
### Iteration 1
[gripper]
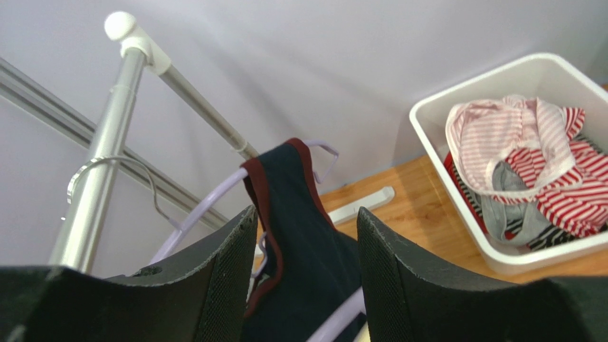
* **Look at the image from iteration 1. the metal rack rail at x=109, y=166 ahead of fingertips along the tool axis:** 5.7 cm

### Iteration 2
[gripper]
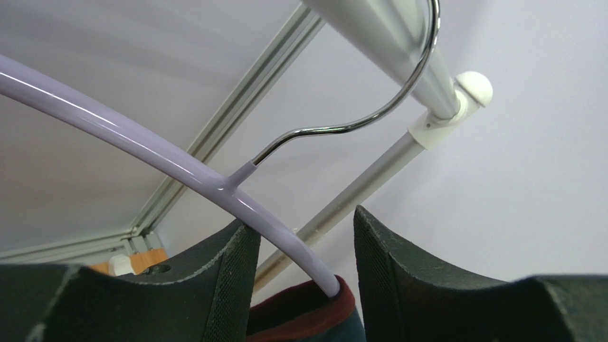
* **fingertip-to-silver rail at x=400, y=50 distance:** 8.6 cm
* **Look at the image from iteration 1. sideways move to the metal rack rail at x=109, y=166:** 13.7 cm to the left
